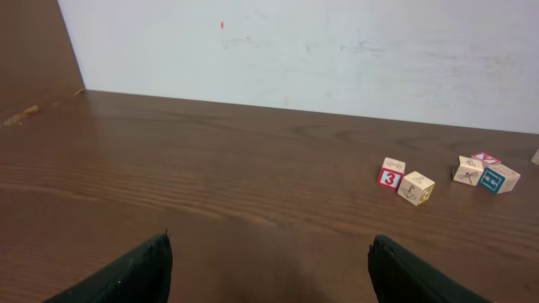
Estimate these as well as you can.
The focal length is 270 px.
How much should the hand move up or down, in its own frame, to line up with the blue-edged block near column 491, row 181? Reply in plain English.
It's 13.5 cm down.
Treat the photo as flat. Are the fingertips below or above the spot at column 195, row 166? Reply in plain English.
In the photo, the fingertips are below the spot at column 195, row 166.
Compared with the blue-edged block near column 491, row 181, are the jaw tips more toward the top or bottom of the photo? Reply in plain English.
The jaw tips are closer to the bottom edge than the blue-edged block near column 491, row 181.
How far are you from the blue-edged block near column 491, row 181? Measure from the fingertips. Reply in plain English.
Approximately 42.8 cm.
